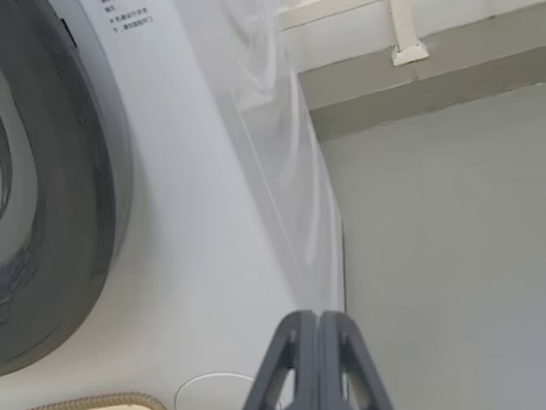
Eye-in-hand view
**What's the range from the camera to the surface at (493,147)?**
1042 millimetres

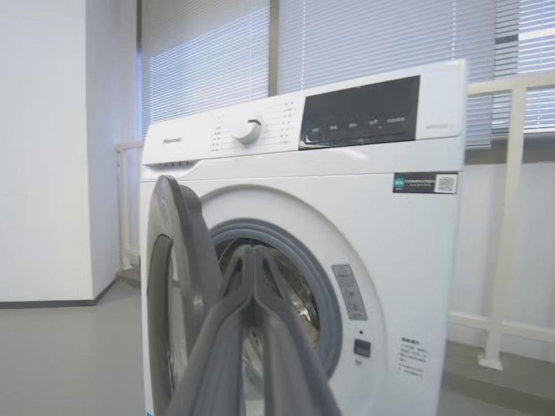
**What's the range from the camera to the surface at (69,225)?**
1452 millimetres

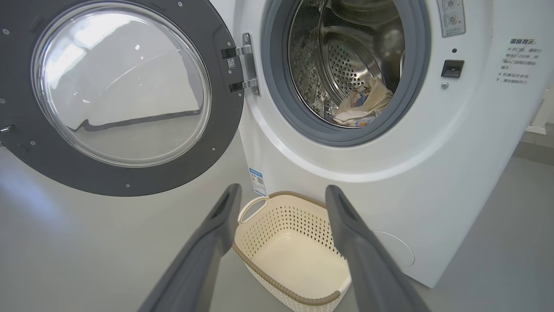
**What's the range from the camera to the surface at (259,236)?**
567 millimetres

